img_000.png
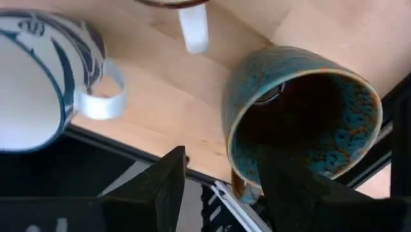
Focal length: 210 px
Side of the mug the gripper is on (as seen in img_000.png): right
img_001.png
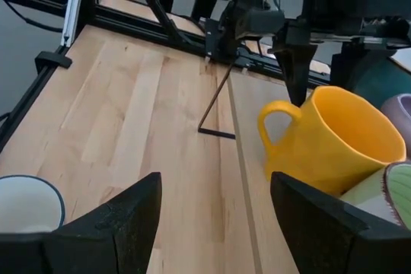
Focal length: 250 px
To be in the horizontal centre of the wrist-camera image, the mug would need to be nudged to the left.
